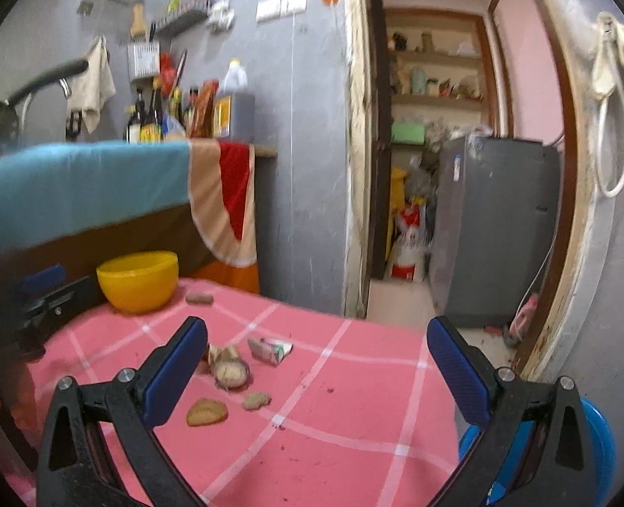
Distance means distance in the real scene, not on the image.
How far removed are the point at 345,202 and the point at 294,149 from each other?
0.655 ft

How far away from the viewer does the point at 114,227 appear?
1.003 feet

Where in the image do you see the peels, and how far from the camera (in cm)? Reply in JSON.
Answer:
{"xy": [229, 370], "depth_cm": 21.7}

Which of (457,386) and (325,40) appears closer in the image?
(457,386)

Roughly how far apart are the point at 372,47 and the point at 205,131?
1.767 ft

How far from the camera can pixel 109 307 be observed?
0.300 metres

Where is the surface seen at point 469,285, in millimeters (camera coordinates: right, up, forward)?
(661, -137, 929)

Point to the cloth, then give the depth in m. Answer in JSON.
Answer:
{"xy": [340, 399], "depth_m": 0.201}

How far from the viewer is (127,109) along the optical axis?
61.8 cm

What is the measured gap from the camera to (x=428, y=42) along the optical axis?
1.273 m

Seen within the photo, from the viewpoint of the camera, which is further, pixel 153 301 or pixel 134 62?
pixel 134 62

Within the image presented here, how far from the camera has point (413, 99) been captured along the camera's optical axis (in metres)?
1.512

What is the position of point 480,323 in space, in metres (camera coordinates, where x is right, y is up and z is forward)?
(0.770, -0.326, 0.960)

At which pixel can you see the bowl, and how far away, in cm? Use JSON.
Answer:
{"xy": [139, 280], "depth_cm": 27.5}

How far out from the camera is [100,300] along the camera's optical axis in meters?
0.303

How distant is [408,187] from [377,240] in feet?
1.326

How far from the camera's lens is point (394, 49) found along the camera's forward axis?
1.378m

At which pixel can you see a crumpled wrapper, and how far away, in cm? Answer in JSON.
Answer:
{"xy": [271, 349], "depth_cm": 24.1}

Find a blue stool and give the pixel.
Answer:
(595, 445)

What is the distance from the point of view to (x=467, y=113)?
1434mm

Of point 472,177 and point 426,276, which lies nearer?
point 472,177

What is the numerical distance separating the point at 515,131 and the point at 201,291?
1.836 m
